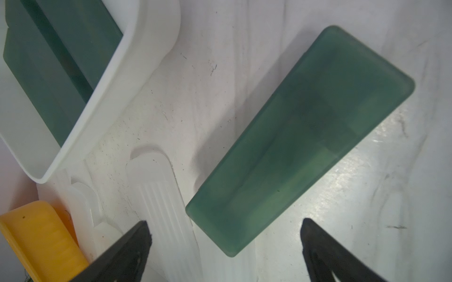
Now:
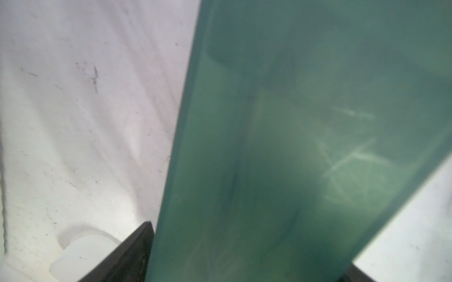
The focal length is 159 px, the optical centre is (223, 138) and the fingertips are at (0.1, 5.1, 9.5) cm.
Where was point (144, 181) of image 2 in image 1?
[209, 129]
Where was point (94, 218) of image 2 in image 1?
[165, 143]
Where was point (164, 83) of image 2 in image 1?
[245, 83]
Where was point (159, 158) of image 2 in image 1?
[224, 118]
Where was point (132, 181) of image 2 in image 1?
[202, 127]
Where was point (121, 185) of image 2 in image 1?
[194, 127]
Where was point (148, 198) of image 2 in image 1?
[205, 141]
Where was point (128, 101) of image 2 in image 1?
[223, 85]
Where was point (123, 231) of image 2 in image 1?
[178, 158]
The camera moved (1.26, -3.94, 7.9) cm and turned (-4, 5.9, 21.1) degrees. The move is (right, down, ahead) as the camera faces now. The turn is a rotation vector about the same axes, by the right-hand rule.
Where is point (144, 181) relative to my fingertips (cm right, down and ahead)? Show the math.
Match in image 1: (209, 129)
Lens distortion: small
With the camera's turn undone = (209, 129) rotated by (4, -5.9, -21.1) degrees = (188, 127)
Disparity in y = 127 - 181 = -54 px
Pixels from centre = 127 - 138 = -11 px
Depth = (focal length · move down - pixels from centre · move ahead) / disparity = (159 · (-3.94) - (-11) · 7.9) / (-54) = (-626.46 - (-86.9)) / (-54) = -539.56 / (-54) = 10.0 cm
Right of the camera ≈ -5.0 cm
Down from the camera ≈ 2.5 cm
Offset = (right, down, depth) - fingertips = (-5.0, 2.5, 10.0) - (0.1, 5.1, 9.5) = (-5.1, -2.6, 0.5) cm
Between the fingers? no
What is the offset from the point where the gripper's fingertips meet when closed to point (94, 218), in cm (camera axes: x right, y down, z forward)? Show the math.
Match in image 1: (165, 143)
Lens distortion: small
With the camera's turn undone = (165, 143) rotated by (4, -5.9, -21.1) degrees = (150, 157)
Disparity in y = 157 - 218 = -61 px
Pixels from centre = 157 - 138 = 19 px
Depth = (focal length · move down - pixels from centre · move ahead) / disparity = (159 · (-3.94) - 19 · 7.9) / (-61) = (-626.46 - 150.1) / (-61) = -776.56 / (-61) = 12.7 cm
Right of the camera ≈ -10.3 cm
Down from the camera ≈ 6.0 cm
Offset = (right, down, depth) - fingertips = (-10.3, 6.0, 12.7) - (0.1, 5.1, 9.5) = (-10.4, 0.9, 3.2) cm
Between the fingers? no
